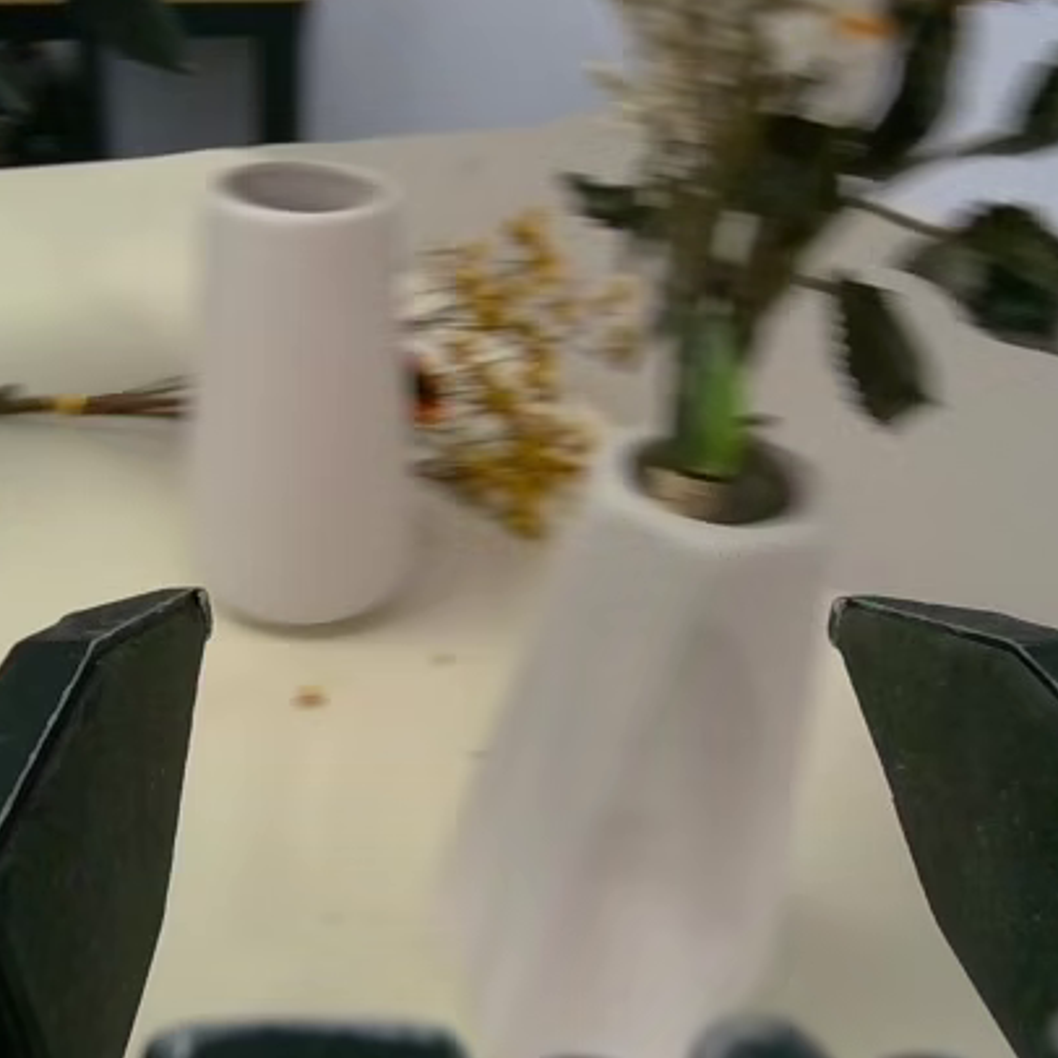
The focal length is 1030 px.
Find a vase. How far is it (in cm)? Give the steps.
Location: (303, 394)
Edge pixels: (300, 162), (300, 624)
Size in pixels = 624 − 162 = 462 px
Physical size ≈ 14.7 cm
Depth = focal length × physical size ÷ size in pixels = 1030 × 14.7 ÷ 462 = 32.8 cm
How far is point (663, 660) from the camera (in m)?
0.17
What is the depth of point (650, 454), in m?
0.19
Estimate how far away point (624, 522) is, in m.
0.18
